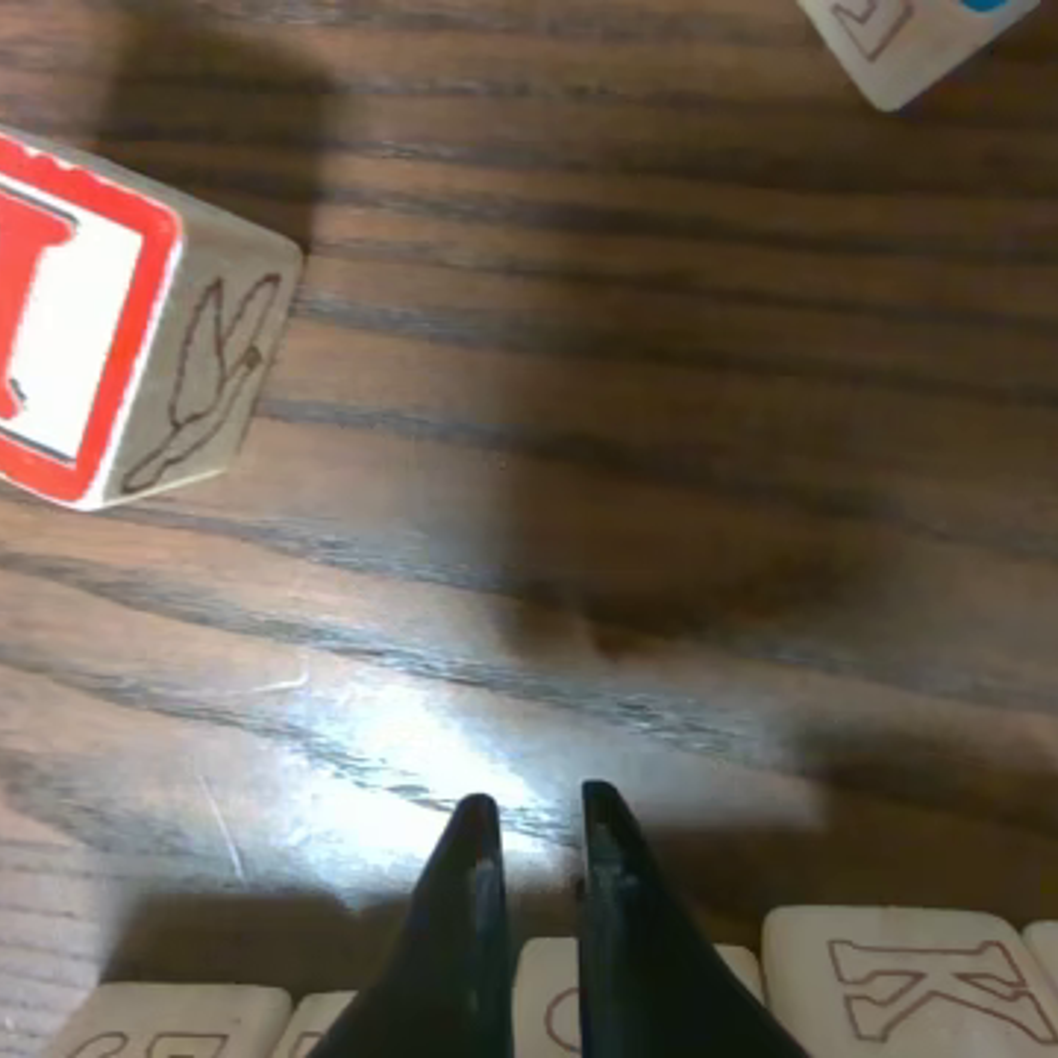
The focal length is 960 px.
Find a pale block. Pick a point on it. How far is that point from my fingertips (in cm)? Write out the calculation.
Where the fingertips would meet: at (511, 874), depth ~ 9.5 cm
Pale block: at (906, 983), depth ~ 10.2 cm
Forward = object depth - fingertip depth = 10.2 - 9.5 = 0.7 cm
Right of the fingertips ~ 4.3 cm
Down from the fingertips ~ 1.5 cm
Straight-line distance = sqrt(forward**2 + right**2 + down**2) = sqrt(0.7**2 + 4.3**2 + 1.5**2) = 4.6 cm
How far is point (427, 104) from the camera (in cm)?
10.8
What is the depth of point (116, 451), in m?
0.089
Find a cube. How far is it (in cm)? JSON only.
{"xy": [63, 318], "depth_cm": 8.6}
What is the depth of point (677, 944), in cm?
6.4
